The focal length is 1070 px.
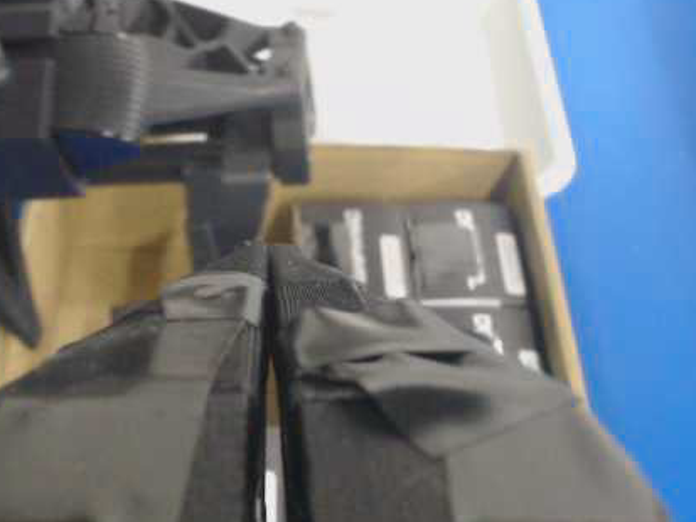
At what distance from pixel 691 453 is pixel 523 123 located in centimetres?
19.9

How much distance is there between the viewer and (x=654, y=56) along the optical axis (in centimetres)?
64.1

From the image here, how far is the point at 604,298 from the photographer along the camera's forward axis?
503 mm

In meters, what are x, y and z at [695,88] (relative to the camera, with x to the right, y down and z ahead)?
(0.197, -0.098, 0.618)

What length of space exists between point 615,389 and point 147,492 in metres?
0.415

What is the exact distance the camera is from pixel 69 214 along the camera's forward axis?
486 mm

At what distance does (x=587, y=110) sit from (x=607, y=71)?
0.042 meters

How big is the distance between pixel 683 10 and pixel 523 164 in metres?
0.260

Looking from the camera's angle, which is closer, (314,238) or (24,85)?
(24,85)

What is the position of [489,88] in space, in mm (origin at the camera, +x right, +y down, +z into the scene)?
(80, -98, 608)

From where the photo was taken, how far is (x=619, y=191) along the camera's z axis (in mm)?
557

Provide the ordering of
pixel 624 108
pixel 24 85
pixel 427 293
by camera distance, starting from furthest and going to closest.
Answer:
pixel 624 108, pixel 427 293, pixel 24 85

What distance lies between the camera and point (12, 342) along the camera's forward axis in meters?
0.384

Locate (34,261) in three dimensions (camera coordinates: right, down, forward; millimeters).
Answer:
(-125, 1, 421)

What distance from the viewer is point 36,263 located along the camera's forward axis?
1.393 ft

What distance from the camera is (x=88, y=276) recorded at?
19.00 inches

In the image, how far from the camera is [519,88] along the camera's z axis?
22.93 inches

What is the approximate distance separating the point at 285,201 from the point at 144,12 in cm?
15.6

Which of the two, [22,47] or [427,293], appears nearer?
[22,47]

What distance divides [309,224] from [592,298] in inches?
5.47

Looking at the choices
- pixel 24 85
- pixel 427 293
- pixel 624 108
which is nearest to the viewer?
pixel 24 85

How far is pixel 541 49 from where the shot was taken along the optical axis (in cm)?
57.9

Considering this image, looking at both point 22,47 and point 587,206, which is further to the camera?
point 587,206
